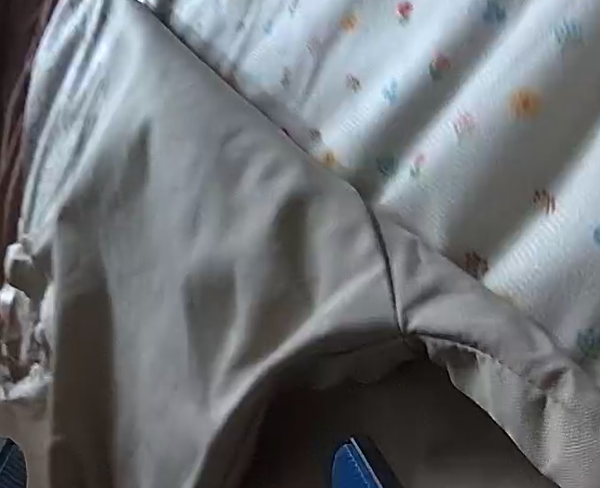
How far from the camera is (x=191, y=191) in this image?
0.682ft

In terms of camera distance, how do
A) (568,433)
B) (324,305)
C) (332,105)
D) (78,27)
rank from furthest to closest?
1. (78,27)
2. (332,105)
3. (324,305)
4. (568,433)

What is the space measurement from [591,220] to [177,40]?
21.2 cm

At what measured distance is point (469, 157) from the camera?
5.44 inches

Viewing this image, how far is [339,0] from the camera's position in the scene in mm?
187

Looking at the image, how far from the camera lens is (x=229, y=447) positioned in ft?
0.529

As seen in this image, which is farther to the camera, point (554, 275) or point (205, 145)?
point (205, 145)

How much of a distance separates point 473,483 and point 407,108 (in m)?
0.105

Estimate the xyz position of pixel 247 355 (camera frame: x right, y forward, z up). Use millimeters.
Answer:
(-16, 165, -34)

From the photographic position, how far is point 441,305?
0.399 ft

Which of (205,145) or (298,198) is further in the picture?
(205,145)

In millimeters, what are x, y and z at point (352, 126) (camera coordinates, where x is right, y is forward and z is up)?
(18, 182, 39)

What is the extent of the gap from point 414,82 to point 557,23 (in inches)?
2.06

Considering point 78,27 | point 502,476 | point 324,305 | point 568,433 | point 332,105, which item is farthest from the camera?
point 78,27

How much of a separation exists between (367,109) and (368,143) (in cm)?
1.1

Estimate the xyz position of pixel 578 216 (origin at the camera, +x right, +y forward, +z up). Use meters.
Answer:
(0.063, 0.114, 0.008)

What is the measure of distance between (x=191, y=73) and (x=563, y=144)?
0.164m

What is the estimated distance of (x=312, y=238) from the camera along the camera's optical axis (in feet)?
0.513

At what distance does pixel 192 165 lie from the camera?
0.209 meters

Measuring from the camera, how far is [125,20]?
0.299 meters

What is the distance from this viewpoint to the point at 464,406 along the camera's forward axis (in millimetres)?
130

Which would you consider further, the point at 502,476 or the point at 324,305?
the point at 324,305
